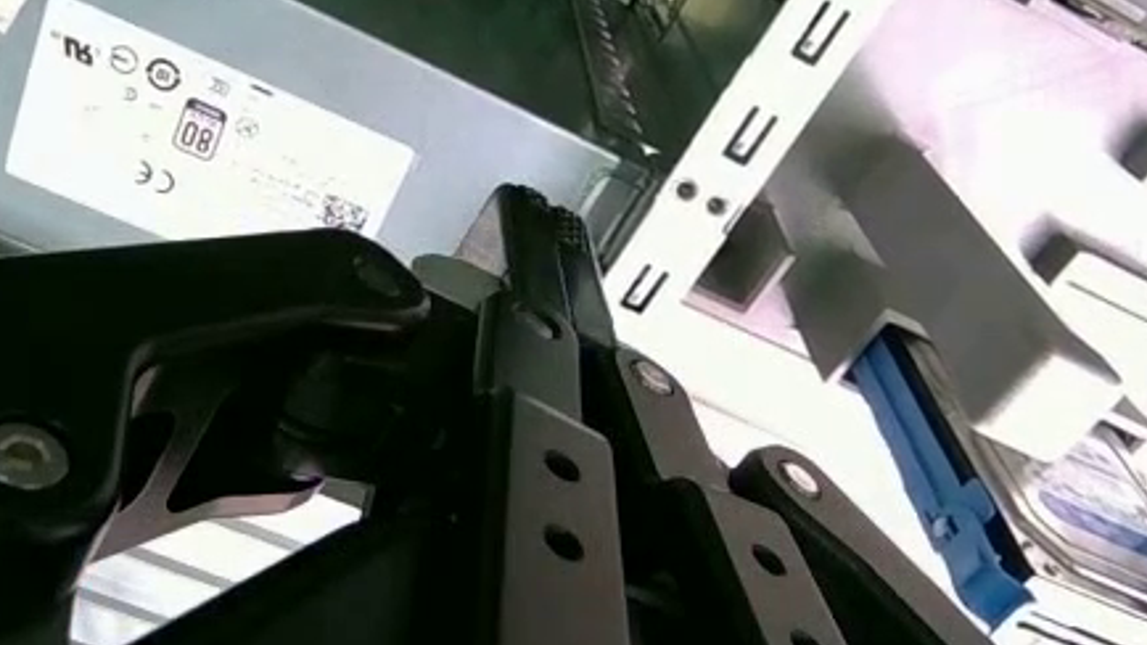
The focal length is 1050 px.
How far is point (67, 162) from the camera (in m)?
0.219
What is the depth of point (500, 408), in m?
0.099
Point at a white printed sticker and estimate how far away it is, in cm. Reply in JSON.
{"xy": [144, 130], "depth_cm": 21.5}
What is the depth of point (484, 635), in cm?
7.0
